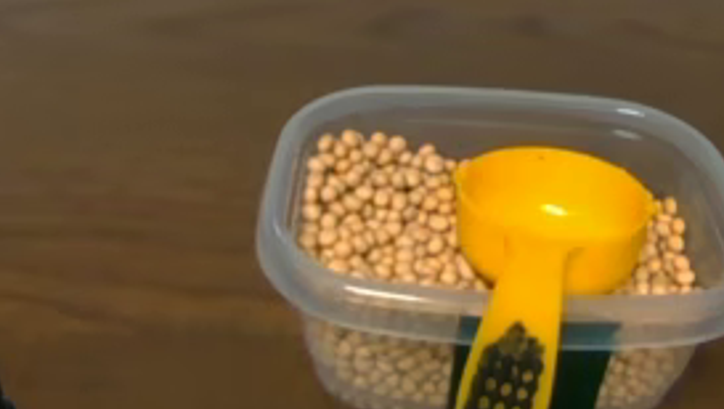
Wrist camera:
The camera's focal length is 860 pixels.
Seen from the camera, point (210,73) lies at a depth of 483 millimetres.
Comparing point (507,237) with point (157,365), the object at greater depth is point (157,365).
The camera sees point (19,213) at a depth of 383 millimetres.
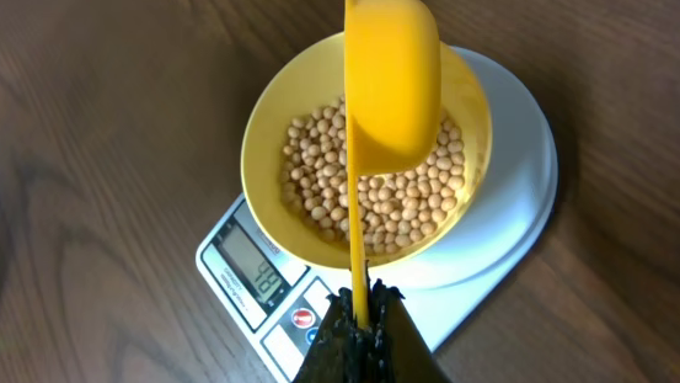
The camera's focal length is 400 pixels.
Seen from the camera, point (78,73) lies at a depth of 397 millimetres.
Comparing point (64,197) with point (300,192), the object at greater depth is point (64,197).
The camera sees point (86,137) at a depth of 368 millimetres.
